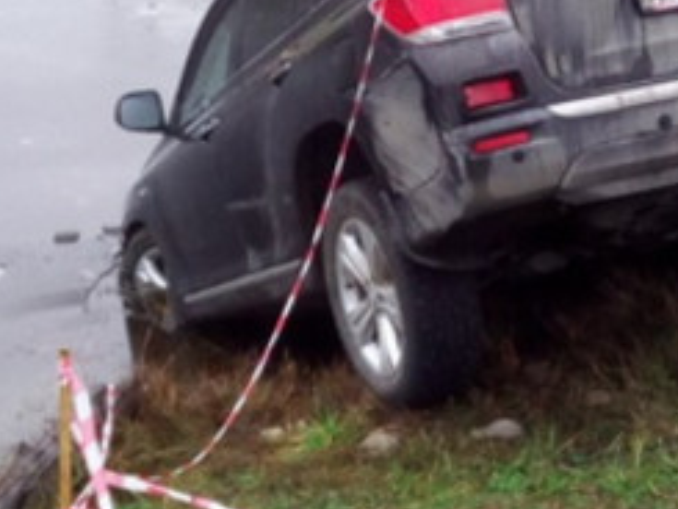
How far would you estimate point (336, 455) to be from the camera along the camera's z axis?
548 centimetres

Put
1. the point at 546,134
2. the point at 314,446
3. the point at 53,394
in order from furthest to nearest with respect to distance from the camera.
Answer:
1. the point at 53,394
2. the point at 314,446
3. the point at 546,134

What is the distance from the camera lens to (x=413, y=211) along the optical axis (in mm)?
4991

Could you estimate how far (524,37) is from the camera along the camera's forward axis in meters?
4.79

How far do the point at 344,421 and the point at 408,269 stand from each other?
0.83m

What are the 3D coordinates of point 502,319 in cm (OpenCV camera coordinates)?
(61, 24, 622)

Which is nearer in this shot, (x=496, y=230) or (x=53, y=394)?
(x=496, y=230)

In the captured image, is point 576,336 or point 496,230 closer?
point 496,230

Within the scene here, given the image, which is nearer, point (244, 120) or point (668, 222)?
point (668, 222)

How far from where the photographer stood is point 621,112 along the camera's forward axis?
4.77 m

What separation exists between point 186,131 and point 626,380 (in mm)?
2427

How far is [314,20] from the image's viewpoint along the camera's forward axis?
18.9 feet

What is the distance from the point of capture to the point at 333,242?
5636mm

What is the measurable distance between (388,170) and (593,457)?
1070 mm

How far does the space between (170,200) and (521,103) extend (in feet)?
9.72

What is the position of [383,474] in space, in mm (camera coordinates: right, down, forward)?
(139, 685, 5180)

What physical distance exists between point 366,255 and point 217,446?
106 centimetres

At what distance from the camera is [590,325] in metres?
5.90

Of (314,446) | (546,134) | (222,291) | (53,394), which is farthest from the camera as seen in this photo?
(53,394)

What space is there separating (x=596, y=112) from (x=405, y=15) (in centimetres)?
64

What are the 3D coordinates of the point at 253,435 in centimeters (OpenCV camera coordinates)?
(-31, 66, 611)

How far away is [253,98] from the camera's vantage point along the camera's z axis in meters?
6.21

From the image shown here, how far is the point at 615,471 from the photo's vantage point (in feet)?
15.5
